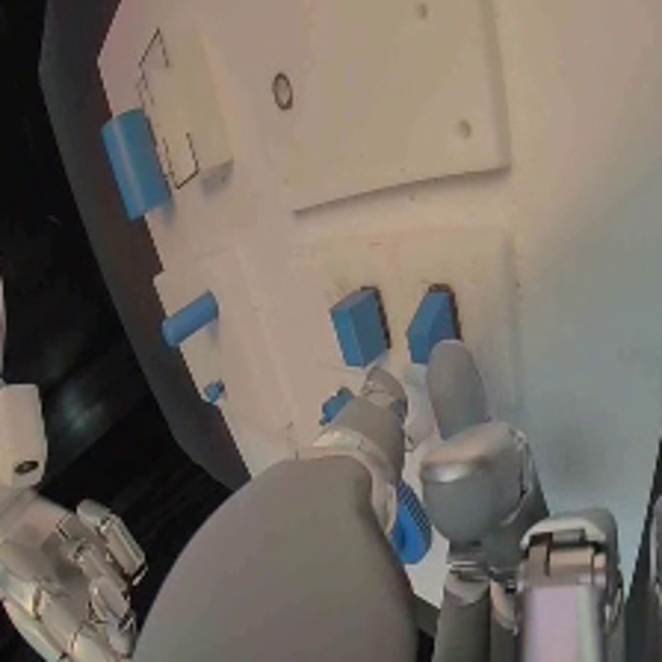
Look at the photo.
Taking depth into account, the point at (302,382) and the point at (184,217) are 14 centimetres apart.
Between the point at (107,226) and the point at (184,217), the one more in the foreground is the point at (184,217).
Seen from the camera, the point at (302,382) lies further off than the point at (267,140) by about 7 centimetres.
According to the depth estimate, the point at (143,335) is 61 centimetres from the camera.
